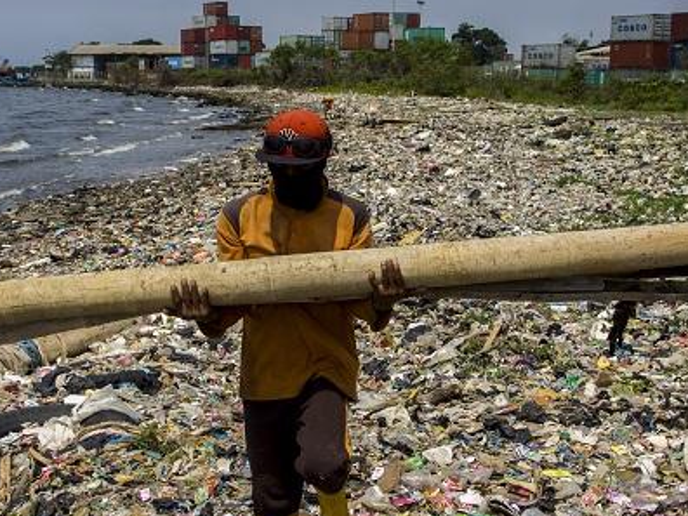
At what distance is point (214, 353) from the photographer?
7003 mm

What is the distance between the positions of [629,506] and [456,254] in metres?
2.12

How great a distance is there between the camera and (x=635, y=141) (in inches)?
687

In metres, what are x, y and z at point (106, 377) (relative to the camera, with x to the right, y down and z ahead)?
(-1.73, 0.87, 6.17)

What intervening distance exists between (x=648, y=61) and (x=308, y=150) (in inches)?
2504

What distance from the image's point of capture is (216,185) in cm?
1894

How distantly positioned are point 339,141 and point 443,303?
57.9 feet

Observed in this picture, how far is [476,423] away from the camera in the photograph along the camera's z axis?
17.9 ft

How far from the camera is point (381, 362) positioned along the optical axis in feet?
21.8

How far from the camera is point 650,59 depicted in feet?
201

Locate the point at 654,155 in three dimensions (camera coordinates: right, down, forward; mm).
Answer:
(5596, -1851, 15647)

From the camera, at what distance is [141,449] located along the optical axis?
16.6 ft

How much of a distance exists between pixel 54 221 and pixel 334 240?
45.3 ft

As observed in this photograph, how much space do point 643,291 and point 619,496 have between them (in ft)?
5.49

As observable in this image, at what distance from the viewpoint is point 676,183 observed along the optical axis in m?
12.9

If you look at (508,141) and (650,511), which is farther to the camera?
(508,141)

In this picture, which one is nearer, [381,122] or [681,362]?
[681,362]

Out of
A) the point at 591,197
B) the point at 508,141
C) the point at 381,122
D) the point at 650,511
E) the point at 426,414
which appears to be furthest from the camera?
the point at 381,122

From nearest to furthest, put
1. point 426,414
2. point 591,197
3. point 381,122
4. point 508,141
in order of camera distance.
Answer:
point 426,414, point 591,197, point 508,141, point 381,122

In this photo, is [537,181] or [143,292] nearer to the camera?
[143,292]

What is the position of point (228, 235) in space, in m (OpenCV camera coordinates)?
(-0.43, -0.08, 3.19)

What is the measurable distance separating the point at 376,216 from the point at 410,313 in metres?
4.17

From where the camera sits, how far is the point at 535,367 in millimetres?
6331
